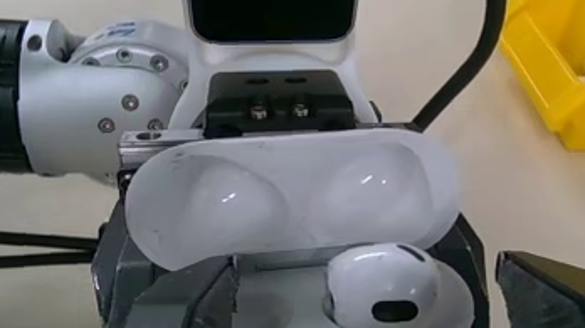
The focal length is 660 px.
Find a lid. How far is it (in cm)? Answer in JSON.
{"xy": [298, 192], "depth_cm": 11.0}
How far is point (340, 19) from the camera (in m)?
0.165
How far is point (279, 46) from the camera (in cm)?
16.9
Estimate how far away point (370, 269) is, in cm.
10.3
